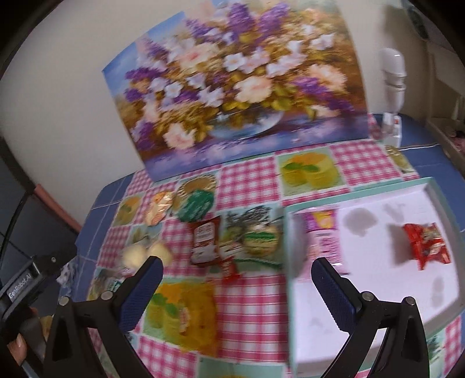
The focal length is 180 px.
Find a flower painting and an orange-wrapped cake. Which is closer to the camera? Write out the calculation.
Flower painting: at (232, 86), depth ≈ 30.5 cm
Orange-wrapped cake: at (159, 208), depth ≈ 36.7 cm
Comparison: 30.5 < 36.7
Closer to the camera: flower painting
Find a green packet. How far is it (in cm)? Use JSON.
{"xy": [196, 205], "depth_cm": 32.6}
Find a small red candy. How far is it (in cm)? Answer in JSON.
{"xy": [229, 269], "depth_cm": 23.7}
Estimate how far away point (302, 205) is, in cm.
24.0
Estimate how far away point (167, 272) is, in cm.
28.6
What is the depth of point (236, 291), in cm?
22.8
